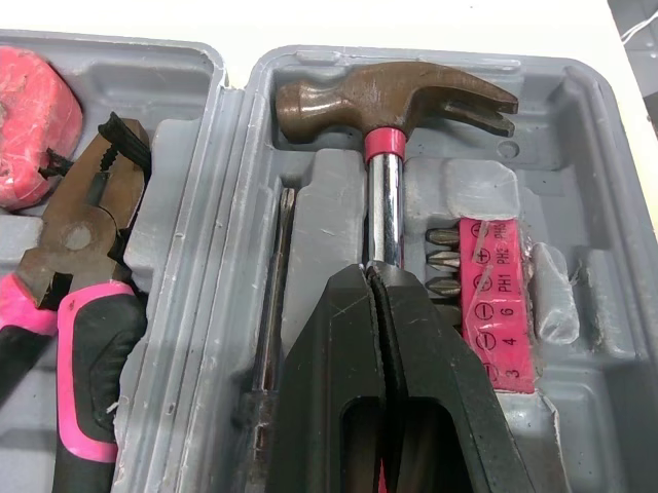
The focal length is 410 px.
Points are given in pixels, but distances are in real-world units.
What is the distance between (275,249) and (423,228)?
0.139 feet

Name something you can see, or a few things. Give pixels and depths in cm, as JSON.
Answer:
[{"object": "pink bit holder", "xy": [494, 307], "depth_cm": 10.3}, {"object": "hammer", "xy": [395, 97], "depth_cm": 12.8}]

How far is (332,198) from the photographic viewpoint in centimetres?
11.7

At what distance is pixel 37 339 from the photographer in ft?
0.355

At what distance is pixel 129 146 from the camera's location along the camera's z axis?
0.404ft

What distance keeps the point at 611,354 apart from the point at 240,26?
17.3cm

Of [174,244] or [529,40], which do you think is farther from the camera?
[529,40]

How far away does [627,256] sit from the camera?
109 millimetres

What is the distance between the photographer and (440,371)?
6.2 centimetres

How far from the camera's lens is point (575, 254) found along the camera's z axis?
114mm

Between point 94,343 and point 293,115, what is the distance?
0.086m

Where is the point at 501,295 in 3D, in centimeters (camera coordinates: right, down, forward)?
(4.4, 1.3, 10.4)

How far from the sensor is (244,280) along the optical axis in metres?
0.106

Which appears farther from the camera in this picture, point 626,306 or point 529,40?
point 529,40

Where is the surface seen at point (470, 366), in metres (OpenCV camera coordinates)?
(0.022, 0.019, 0.063)

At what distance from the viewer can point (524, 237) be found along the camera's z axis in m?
0.113

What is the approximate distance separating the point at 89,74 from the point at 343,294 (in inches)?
5.03
